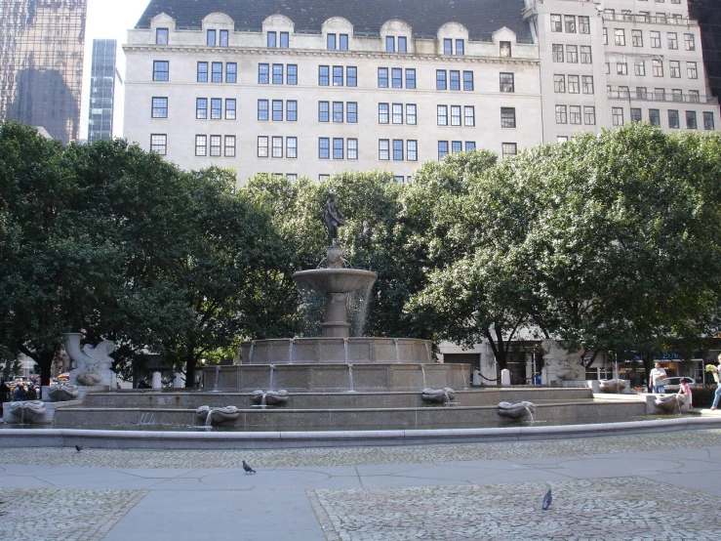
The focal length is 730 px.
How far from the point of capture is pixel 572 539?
292 inches

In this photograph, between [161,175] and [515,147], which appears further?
[515,147]

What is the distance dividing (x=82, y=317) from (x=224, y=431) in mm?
19866

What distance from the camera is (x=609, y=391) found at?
2634 centimetres

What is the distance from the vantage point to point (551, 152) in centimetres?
4056

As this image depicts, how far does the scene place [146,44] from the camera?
6241cm

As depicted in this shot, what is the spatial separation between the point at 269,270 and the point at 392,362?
22275 millimetres

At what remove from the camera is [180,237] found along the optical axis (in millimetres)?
37562

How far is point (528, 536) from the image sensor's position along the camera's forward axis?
297 inches

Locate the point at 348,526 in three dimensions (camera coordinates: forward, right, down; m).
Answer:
(8.00, -0.13, 2.81)

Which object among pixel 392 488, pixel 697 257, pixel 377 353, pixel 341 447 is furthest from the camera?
pixel 697 257

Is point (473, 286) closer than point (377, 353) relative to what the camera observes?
No

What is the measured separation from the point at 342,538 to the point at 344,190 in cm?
3928

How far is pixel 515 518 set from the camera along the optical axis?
27.3ft

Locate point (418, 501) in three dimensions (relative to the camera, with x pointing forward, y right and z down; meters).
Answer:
(9.30, 0.74, 2.95)

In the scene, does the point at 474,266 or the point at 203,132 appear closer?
the point at 474,266

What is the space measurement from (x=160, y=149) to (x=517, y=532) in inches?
2304

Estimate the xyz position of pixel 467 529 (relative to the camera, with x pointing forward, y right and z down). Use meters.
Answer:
(7.85, 1.16, 2.79)

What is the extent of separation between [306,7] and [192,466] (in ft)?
206

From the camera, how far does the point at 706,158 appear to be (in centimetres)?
3578

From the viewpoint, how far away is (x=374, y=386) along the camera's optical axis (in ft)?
68.7

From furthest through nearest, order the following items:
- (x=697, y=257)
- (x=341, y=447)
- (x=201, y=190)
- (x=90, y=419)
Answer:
(x=201, y=190), (x=697, y=257), (x=90, y=419), (x=341, y=447)

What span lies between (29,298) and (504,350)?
98.4ft
